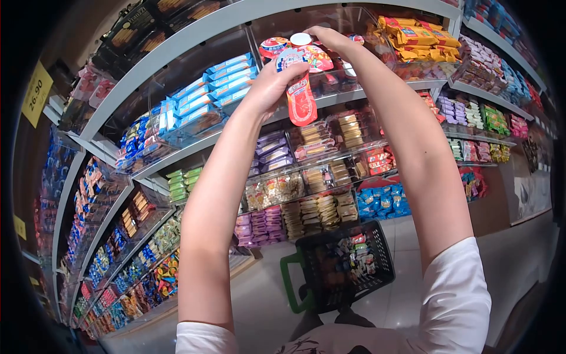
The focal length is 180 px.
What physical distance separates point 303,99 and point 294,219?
3.169 feet

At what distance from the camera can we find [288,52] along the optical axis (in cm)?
22.2

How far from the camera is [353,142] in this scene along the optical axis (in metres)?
0.609

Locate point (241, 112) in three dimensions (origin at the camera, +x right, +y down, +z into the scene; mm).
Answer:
(-67, -94, 236)

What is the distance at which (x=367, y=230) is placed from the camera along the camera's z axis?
113.0cm

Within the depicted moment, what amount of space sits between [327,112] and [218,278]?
2.248ft

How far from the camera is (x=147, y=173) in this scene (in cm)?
57.2

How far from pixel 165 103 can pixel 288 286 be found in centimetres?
69.7

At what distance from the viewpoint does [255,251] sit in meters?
1.383

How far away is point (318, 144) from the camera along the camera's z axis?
2.009ft

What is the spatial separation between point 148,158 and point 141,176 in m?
0.228

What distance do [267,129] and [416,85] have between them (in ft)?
1.934

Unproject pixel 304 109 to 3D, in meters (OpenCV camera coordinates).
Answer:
(0.026, -0.124, 0.299)

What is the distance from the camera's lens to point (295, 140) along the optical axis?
2.195 ft

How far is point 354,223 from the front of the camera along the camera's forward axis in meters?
1.056

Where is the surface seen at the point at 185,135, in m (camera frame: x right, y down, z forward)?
(-0.274, -0.118, 0.411)

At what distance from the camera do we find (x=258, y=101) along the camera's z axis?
0.770 feet
